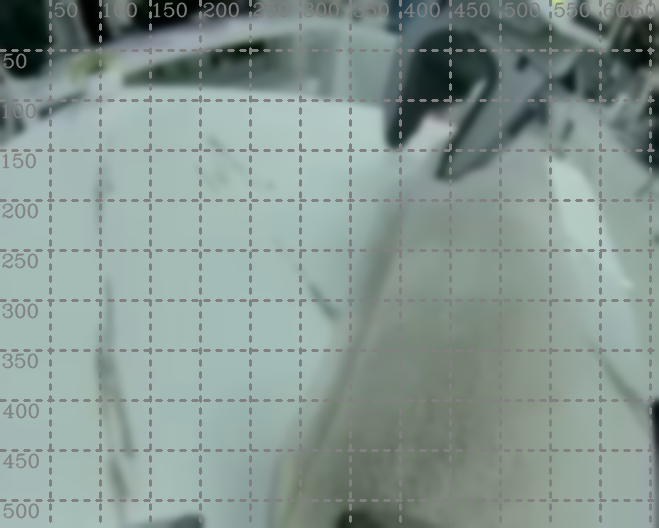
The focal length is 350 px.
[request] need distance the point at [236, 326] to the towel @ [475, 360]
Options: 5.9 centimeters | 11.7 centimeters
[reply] 11.7 centimeters
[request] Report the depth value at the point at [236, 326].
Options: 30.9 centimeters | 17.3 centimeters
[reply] 17.3 centimeters
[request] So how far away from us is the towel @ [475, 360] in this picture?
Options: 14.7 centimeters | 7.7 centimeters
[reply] 14.7 centimeters
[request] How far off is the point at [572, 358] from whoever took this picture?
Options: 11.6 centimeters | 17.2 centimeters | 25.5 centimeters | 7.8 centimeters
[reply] 17.2 centimeters
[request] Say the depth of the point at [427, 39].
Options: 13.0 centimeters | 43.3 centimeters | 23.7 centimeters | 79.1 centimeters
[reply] 23.7 centimeters
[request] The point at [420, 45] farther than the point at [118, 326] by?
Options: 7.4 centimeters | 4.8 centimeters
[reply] 7.4 centimeters
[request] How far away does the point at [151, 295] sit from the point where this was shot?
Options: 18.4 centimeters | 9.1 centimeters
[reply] 18.4 centimeters
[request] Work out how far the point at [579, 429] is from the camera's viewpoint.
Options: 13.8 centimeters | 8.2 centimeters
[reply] 13.8 centimeters
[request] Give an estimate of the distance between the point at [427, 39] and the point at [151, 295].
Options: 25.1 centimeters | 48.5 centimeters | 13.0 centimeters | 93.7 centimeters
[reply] 25.1 centimeters
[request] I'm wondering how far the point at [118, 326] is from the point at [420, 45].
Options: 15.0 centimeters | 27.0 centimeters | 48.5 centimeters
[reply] 27.0 centimeters
